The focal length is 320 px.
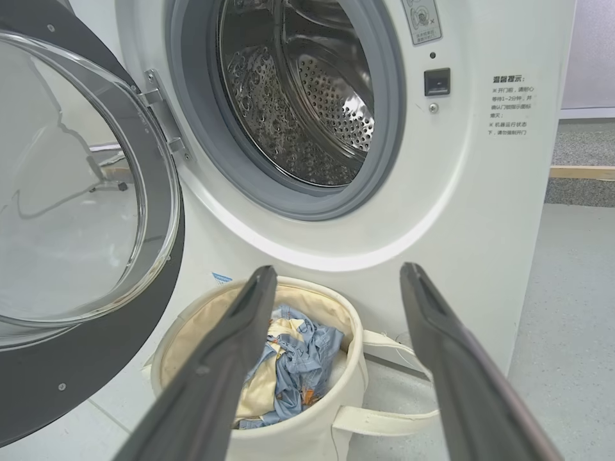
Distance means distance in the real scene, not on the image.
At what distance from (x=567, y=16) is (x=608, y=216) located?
0.821m

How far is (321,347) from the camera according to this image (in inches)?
17.69

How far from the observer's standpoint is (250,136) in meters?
0.532

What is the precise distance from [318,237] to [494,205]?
0.253 m

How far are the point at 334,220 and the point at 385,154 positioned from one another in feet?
0.447

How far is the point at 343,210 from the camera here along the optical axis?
40.6cm

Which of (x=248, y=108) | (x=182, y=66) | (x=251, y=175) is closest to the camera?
(x=182, y=66)

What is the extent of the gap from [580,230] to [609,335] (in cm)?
32.0

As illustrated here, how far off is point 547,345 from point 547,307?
0.091 m

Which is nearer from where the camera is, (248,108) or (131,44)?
(131,44)

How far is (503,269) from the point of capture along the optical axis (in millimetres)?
308

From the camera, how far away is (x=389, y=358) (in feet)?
1.706

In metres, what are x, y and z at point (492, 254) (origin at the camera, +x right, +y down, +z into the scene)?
(0.187, 0.025, 0.305)

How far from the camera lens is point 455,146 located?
0.277 metres

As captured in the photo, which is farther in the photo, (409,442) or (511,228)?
(409,442)

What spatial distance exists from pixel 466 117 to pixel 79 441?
81.2 centimetres

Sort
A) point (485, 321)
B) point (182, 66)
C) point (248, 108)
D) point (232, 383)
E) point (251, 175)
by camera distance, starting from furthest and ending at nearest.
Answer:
point (248, 108)
point (251, 175)
point (182, 66)
point (485, 321)
point (232, 383)

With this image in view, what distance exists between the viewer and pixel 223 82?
1.593ft

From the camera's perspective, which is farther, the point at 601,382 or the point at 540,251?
the point at 540,251

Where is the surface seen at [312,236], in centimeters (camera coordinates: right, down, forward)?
(0.8, 0.9, 47.7)

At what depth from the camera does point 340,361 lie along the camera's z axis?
470 millimetres

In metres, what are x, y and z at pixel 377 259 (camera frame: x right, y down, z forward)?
(0.090, 0.039, 0.408)

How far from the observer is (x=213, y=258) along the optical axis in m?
0.659
